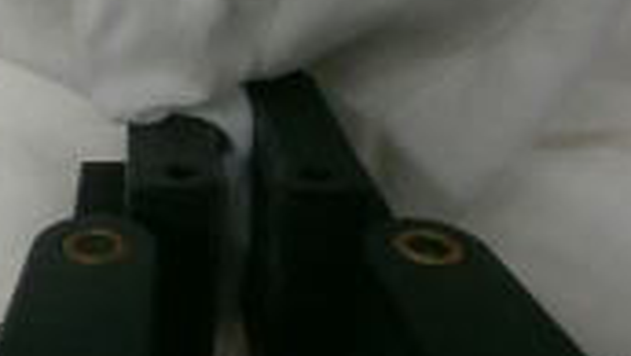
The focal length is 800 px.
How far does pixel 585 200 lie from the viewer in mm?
108

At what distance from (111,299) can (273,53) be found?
4.1 centimetres

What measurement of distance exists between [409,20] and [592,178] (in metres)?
0.031

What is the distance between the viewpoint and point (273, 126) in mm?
84

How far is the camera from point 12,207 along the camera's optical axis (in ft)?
0.359

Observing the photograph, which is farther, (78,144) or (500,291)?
(78,144)

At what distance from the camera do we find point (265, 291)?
0.261ft

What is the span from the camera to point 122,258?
0.067 m

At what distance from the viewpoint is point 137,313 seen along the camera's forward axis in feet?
0.201

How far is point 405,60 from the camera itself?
4.07 inches

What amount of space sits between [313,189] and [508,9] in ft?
0.140

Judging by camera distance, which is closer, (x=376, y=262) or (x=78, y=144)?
(x=376, y=262)

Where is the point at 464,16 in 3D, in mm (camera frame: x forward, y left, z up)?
(101, -17, 20)

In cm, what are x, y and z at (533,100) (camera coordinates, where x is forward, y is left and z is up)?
(10.4, -2.6, 1.0)

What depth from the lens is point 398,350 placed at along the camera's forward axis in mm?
66

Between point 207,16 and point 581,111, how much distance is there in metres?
0.050

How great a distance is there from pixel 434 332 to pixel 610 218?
52 millimetres

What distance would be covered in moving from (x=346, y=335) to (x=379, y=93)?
0.035 meters

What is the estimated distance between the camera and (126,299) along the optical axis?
0.063m

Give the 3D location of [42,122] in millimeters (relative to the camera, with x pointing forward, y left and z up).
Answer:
(108, 39, 8)
